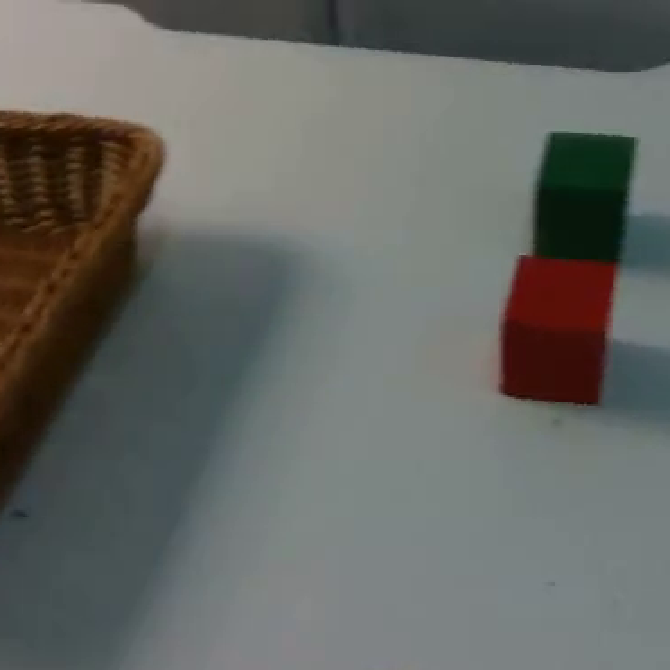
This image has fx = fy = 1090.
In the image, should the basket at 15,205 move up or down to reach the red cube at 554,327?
down

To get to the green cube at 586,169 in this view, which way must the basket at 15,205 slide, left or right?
right

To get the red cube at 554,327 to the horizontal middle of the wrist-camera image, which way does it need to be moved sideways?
left

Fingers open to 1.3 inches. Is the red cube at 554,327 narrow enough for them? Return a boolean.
false

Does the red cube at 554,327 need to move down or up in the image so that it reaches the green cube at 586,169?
up

